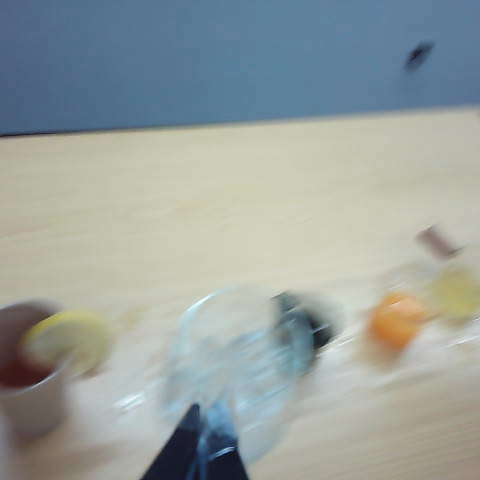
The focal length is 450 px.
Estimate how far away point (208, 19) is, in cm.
172.2
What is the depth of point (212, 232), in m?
0.567
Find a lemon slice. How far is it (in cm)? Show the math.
Location: (76, 335)
Edge pixels: (29, 329), (109, 350)
Size in the image = √((109 − 29)² + (350 − 329)²) = 83 px
Real size ≈ 5.7 cm
Distance = focal length × real size / size in the image = 450 × 5.7 / 83 = 30.9 cm
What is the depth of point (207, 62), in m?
1.849
